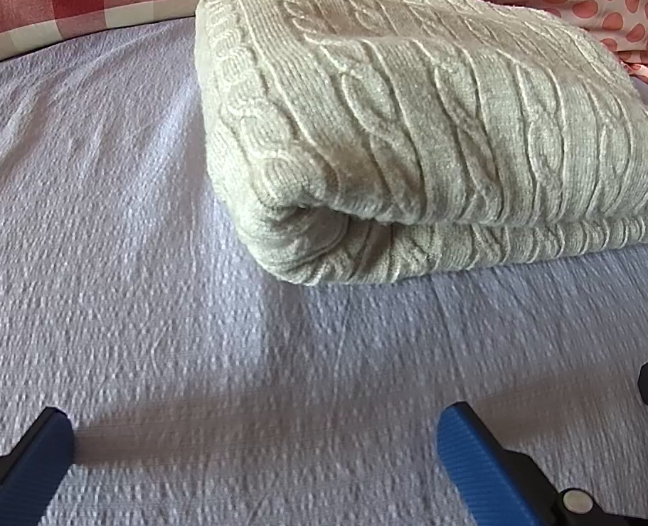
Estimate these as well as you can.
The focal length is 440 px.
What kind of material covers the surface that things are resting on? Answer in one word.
Fabric
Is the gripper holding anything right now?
No, its jaws are open and empty.
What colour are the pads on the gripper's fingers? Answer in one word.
Blue
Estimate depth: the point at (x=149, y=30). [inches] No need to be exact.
9 in
